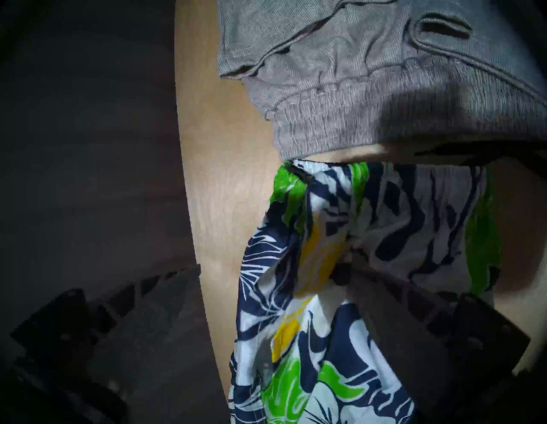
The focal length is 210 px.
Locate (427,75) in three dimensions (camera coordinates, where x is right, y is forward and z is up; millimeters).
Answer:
(95, 104, 81)

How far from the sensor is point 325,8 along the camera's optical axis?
133 mm

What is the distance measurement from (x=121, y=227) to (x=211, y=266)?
0.565 metres

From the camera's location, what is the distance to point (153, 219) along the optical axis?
762 millimetres

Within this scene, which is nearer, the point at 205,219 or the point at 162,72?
the point at 205,219

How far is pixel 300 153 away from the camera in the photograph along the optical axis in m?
0.161

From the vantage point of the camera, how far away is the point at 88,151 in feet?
1.859

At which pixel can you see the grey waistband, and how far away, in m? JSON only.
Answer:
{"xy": [384, 73], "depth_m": 0.117}

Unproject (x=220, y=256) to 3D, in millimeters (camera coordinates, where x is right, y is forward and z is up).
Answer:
(-67, 279, -63)

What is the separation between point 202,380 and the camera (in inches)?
36.08

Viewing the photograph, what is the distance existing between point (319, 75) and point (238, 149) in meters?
0.115

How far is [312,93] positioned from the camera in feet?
0.479

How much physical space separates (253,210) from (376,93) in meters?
0.157

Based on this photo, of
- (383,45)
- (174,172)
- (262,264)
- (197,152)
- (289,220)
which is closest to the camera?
(383,45)

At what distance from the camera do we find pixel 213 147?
250 mm

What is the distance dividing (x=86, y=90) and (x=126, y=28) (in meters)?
0.294

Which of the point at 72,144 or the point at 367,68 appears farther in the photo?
the point at 72,144

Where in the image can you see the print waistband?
(383,172)

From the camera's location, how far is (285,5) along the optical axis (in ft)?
0.473
